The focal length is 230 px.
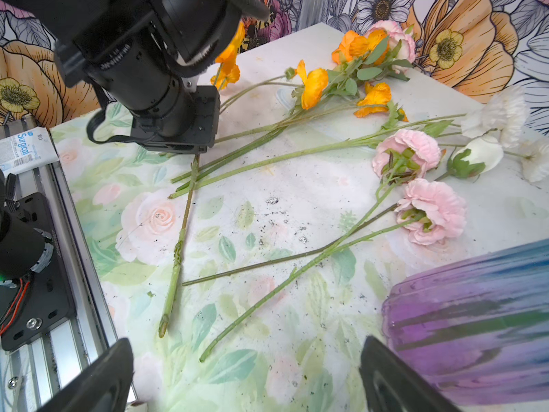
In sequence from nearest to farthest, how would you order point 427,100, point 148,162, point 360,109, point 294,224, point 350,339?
point 350,339 → point 294,224 → point 148,162 → point 360,109 → point 427,100

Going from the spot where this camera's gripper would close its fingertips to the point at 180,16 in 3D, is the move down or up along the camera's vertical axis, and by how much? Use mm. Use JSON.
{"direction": "up", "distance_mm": 181}

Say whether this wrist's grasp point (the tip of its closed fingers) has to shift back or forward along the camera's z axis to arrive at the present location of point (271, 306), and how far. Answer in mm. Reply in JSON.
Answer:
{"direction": "forward", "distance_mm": 171}

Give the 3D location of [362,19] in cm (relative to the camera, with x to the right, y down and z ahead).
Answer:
(21.0, -42.9, 62.5)

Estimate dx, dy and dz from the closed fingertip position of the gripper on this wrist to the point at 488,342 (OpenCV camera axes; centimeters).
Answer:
(14.6, 2.5, 6.8)

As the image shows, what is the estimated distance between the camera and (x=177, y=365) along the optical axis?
0.22m

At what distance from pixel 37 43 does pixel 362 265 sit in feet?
2.01

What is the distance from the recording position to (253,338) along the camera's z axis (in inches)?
9.53

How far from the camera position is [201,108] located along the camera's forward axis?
0.26m

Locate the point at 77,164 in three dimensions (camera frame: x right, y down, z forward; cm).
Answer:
(-32.9, -6.5, 34.9)

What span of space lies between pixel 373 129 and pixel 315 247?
0.26 meters

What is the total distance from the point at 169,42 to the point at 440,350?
30.1 centimetres

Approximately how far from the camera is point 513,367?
15.1cm

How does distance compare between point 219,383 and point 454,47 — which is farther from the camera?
point 454,47

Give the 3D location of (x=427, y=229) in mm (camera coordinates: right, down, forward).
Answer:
(183, 28, 304)

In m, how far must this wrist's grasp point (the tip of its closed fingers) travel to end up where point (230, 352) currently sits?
0.17

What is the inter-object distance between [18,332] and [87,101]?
0.43 metres

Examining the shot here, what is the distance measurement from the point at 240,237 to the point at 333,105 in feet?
1.05

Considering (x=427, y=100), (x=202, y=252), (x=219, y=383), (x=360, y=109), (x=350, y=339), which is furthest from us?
(x=427, y=100)

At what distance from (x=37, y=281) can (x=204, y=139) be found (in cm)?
25.5

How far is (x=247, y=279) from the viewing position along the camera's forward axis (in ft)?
0.90

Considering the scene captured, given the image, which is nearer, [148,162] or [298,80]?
[148,162]

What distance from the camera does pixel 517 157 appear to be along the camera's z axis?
1.406ft

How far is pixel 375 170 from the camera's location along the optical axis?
386mm

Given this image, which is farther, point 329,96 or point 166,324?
point 329,96

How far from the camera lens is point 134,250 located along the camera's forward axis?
0.28 meters

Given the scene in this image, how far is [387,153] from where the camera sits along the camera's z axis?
0.37 m
